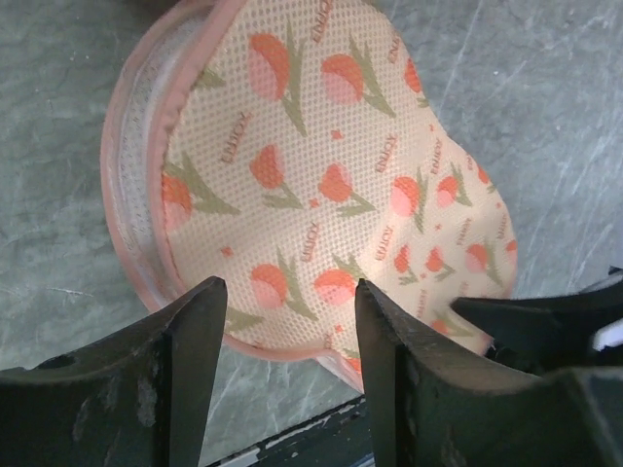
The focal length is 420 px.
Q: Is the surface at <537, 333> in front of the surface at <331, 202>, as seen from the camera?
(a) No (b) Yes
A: a
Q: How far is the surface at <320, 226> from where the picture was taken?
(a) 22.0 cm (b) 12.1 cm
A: a
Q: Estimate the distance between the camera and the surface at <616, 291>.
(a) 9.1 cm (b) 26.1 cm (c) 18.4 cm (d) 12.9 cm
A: b
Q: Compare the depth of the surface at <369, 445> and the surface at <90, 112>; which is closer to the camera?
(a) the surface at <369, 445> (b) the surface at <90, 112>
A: b
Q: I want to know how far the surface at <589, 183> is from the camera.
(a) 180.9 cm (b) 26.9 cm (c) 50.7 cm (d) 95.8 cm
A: c
